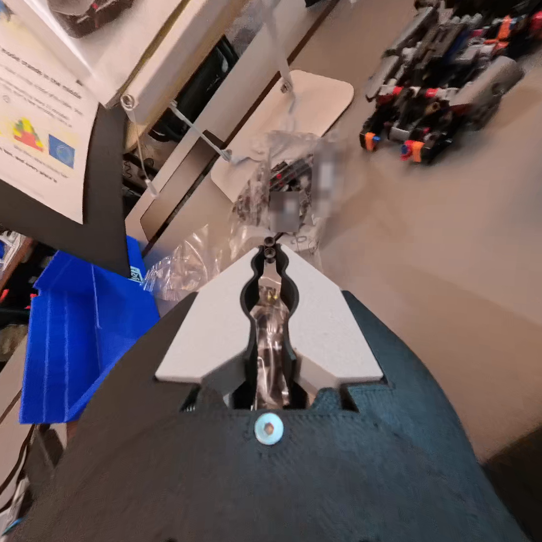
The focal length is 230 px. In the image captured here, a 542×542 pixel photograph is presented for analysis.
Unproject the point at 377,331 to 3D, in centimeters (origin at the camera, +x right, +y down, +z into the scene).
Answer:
(3.6, 2.0, 7.7)

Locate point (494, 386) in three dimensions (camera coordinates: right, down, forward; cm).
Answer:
(16.1, 8.3, 16.4)

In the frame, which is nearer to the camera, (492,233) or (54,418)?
(492,233)

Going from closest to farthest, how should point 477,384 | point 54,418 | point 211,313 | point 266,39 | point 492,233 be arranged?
point 211,313 → point 477,384 → point 492,233 → point 54,418 → point 266,39

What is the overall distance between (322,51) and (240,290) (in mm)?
456

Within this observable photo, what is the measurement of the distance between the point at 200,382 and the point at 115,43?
29.3cm

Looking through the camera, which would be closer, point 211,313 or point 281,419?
point 281,419

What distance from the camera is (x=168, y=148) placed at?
217.4 centimetres

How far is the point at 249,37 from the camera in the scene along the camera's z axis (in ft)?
6.515

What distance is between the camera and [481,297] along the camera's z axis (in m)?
0.181

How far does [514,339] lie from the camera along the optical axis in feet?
0.542

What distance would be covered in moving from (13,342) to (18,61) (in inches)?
122.94

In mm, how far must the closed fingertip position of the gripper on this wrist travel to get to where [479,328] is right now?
174

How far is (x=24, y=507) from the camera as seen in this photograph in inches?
13.82

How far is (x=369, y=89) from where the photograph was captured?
238 millimetres

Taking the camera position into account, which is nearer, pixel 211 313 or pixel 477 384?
pixel 211 313

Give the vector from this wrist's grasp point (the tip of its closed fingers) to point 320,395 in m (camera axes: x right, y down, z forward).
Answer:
(0.013, 0.047, -0.093)

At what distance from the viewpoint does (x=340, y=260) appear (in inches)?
9.88

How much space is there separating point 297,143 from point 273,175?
5.7cm

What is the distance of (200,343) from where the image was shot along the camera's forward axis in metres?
0.073

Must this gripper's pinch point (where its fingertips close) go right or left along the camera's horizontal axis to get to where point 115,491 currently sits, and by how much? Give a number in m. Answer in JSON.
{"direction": "left", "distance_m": 0.028}

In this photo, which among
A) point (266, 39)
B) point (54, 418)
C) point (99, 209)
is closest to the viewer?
point (99, 209)

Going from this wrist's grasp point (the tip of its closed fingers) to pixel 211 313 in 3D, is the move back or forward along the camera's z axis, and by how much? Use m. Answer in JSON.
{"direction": "back", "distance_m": 0.068}

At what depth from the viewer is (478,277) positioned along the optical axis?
0.609 feet

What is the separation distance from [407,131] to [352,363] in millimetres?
256

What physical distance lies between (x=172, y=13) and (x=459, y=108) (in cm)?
26.3

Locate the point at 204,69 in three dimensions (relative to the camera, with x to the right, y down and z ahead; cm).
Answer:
(-30.6, -92.5, 104.6)
